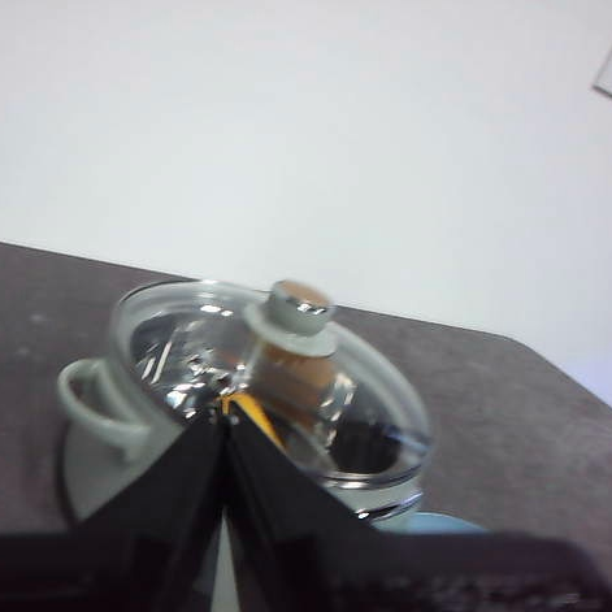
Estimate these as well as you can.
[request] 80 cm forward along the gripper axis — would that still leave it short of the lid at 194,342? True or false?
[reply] False.
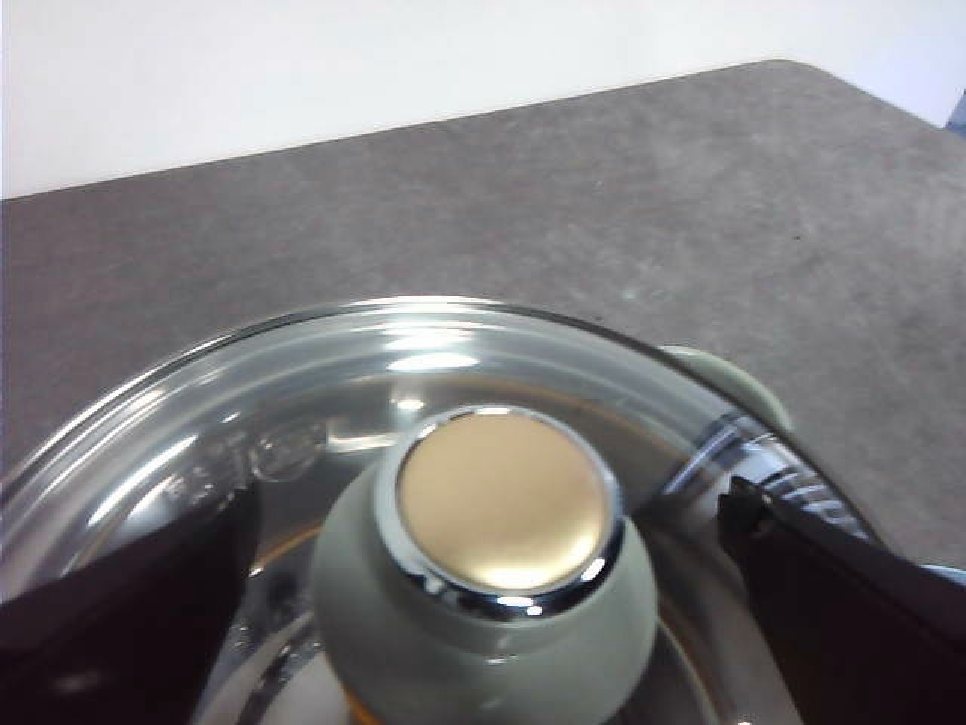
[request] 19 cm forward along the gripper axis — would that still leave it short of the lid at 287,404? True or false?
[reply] False.
